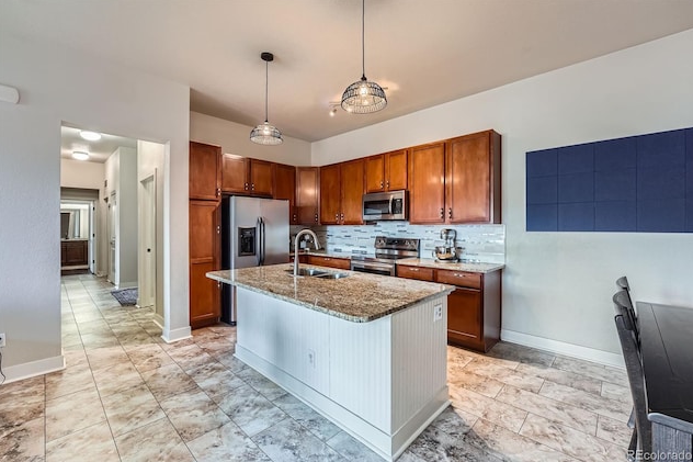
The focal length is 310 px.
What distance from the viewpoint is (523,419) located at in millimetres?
2079

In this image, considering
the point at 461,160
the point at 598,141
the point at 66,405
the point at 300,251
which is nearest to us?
the point at 66,405

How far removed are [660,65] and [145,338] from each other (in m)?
5.77

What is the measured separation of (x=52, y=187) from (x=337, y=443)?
3.22 m

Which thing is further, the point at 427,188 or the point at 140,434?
the point at 427,188

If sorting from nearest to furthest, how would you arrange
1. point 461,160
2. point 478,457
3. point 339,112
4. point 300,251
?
1. point 478,457
2. point 461,160
3. point 339,112
4. point 300,251

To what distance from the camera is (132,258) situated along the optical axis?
6.56 metres

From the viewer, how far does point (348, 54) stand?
9.43 feet

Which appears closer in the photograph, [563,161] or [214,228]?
[563,161]

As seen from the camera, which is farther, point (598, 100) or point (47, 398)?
point (598, 100)

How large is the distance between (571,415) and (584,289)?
1369 mm

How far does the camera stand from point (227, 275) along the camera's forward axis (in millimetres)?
2634

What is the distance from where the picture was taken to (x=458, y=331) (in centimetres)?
330

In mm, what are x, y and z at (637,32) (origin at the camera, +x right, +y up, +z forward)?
(2397, 1635, 2545)

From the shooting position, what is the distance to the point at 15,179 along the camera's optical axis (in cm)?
261

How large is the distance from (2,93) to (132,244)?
4.55 meters

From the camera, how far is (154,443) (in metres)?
1.84

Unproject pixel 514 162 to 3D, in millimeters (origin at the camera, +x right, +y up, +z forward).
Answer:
(1857, 751, 3412)

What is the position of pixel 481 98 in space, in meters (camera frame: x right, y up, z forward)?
(1.61, 1.58, 3.68)

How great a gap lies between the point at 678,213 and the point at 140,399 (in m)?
4.47

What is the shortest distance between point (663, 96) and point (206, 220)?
4.78 metres

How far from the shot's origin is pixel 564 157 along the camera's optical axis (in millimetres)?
3088

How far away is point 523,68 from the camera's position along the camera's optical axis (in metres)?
3.12
